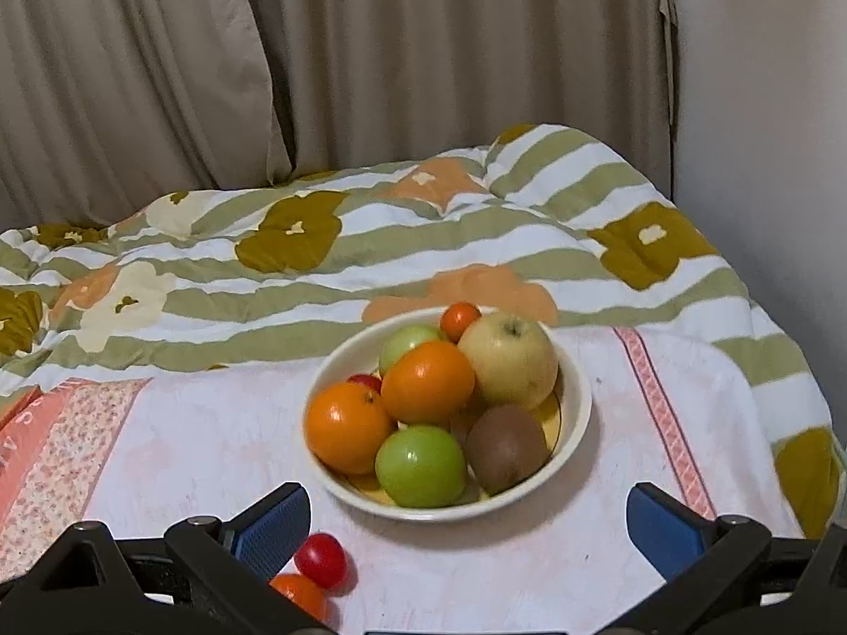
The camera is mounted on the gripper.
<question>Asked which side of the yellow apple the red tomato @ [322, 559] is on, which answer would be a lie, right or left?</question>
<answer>right</answer>
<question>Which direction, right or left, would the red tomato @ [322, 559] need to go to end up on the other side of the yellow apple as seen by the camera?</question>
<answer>right</answer>
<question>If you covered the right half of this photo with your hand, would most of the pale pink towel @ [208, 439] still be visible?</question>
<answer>yes</answer>
